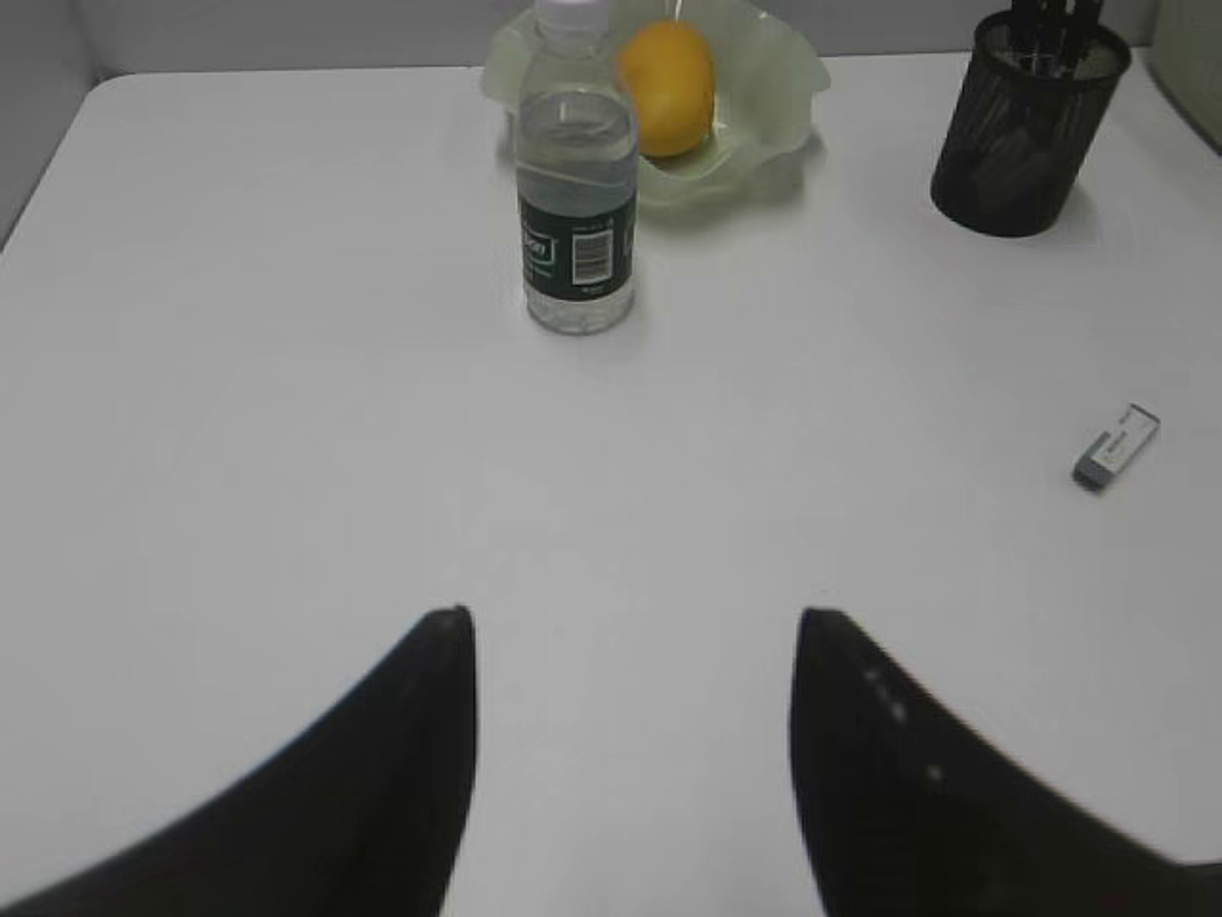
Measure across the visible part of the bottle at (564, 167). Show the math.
Physical size ~ 5.5 cm
Endpoints: (518, 167), (636, 167)
Size in pixels = 636 - 518 = 118 px
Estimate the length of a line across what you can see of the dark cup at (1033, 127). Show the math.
Physical size ~ 7.3 cm
Endpoints: (956, 105), (1088, 143)
Size in pixels = sqrt((1088 - 956)**2 + (143 - 105)**2) = 137 px
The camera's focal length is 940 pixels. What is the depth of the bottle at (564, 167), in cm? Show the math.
Depth = focal length * physical size / size in pixels = 940 * 5.5 / 118 = 43.8 cm
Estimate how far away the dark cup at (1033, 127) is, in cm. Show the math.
Depth = focal length * physical size / size in pixels = 940 * 7.3 / 137 = 50.1 cm
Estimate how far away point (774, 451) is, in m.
0.446
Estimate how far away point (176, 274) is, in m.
0.525
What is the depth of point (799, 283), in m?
0.528
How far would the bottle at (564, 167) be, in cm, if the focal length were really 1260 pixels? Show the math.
Depth = focal length * physical size / size in pixels = 1260 * 5.5 / 118 = 58.7 cm
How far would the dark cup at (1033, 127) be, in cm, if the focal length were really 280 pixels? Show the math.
Depth = focal length * physical size / size in pixels = 280 * 7.3 / 137 = 14.9 cm
